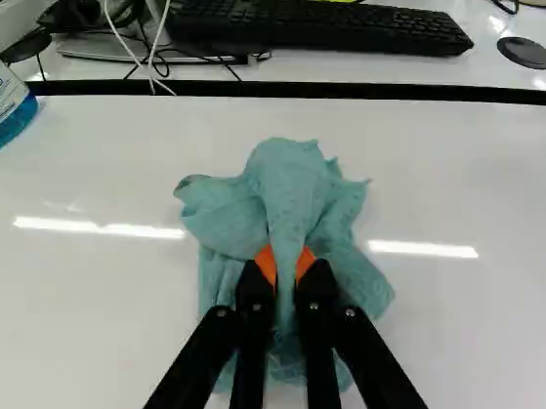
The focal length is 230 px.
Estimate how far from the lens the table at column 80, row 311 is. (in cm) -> 19.6 cm from the camera.
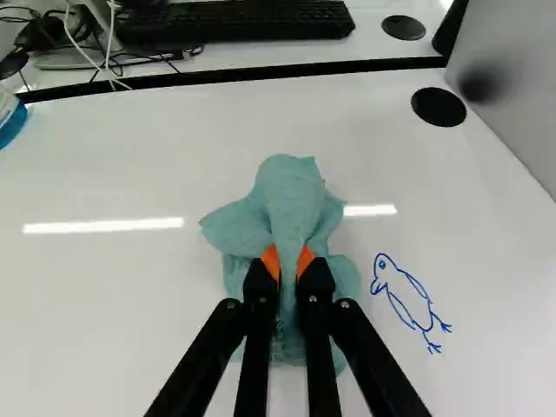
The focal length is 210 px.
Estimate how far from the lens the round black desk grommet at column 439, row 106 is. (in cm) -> 34.1 cm from the camera.
